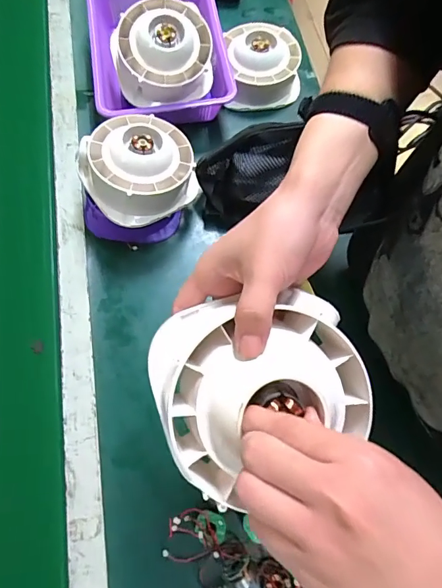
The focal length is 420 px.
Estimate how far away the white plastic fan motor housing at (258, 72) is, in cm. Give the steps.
Edge pixels: (263, 22), (263, 110)
Real size ≈ 13.9 cm
Size in the image = 110 - 22 = 88 px
Depth = focal length · real size / size in the image = 420 · 13.9 / 88 = 66.3 cm
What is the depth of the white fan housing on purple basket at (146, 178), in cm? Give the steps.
Edge pixels: (78, 173), (195, 173)
Real size ≈ 14.6 cm
Size in the image = 195 - 78 = 117 px
Depth = focal length · real size / size in the image = 420 · 14.6 / 117 = 52.4 cm
